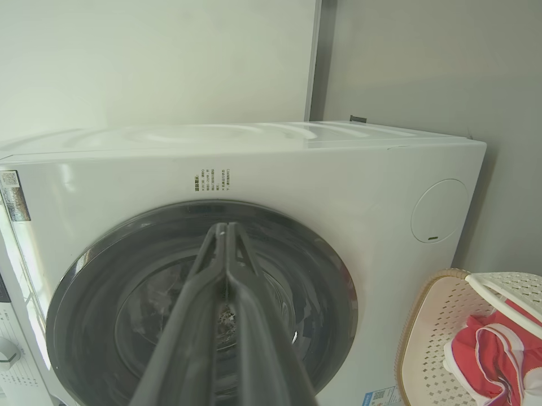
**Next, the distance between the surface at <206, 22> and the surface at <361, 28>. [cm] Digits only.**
42.8

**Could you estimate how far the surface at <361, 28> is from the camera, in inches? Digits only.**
32.3

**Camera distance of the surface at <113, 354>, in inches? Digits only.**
16.0

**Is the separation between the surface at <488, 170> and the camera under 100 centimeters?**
yes

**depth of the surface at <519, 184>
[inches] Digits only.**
17.4

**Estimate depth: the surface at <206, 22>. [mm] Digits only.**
810

